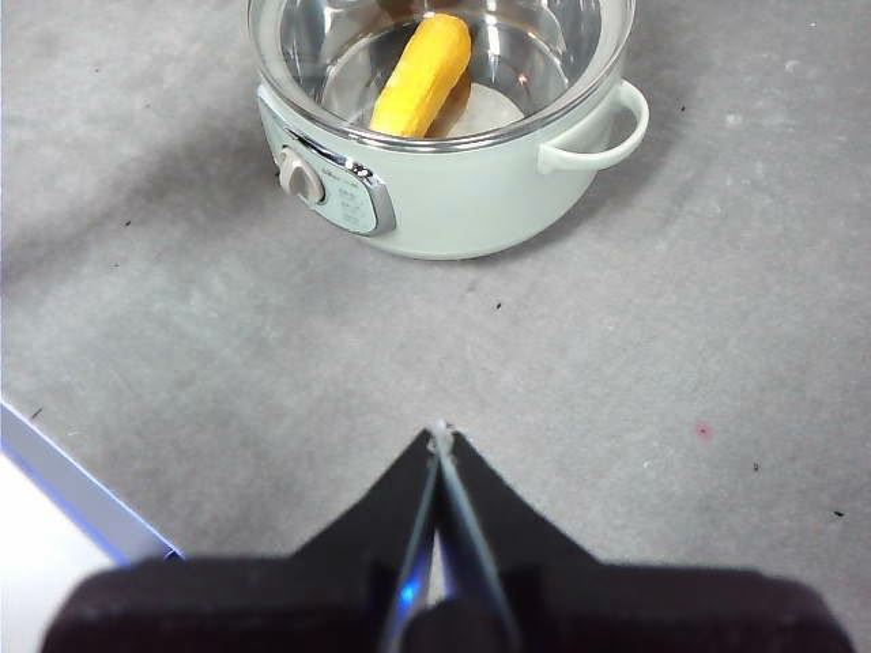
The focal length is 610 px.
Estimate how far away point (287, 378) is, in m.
0.431
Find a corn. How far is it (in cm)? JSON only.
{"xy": [421, 70], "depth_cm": 42.0}
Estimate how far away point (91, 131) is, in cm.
53.4
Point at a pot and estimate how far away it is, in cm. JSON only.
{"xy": [449, 192], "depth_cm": 36.9}
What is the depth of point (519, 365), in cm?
42.7
